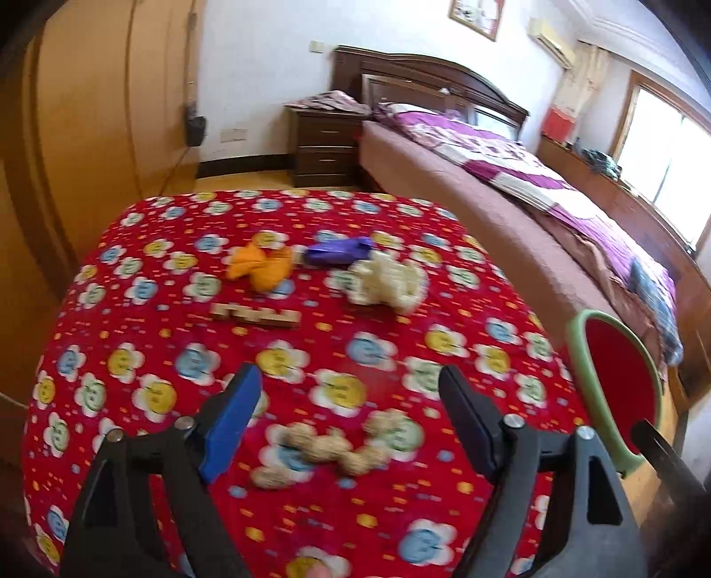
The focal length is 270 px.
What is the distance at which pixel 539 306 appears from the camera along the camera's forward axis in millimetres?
650

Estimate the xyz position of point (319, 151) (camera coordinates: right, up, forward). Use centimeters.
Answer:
(-19.9, 86.4, 149.4)

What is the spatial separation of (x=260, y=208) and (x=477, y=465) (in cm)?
37.3

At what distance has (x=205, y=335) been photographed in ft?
0.665

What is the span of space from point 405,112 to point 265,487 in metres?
1.753

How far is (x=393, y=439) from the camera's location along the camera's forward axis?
0.554ft

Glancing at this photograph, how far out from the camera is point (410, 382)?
0.669ft

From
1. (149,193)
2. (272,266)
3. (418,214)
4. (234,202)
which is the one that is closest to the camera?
(272,266)

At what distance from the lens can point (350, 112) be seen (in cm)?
140.7

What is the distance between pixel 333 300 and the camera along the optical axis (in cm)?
25.5

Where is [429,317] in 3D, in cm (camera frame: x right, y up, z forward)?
(7.5, -2.2, 25.6)

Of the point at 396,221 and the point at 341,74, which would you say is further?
the point at 341,74

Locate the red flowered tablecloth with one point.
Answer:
[133, 311]

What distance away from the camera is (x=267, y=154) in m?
1.682

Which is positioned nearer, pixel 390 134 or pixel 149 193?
pixel 149 193

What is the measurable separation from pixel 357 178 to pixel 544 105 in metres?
2.565

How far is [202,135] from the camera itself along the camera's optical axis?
111.4cm

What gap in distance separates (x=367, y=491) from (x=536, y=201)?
1.067 meters
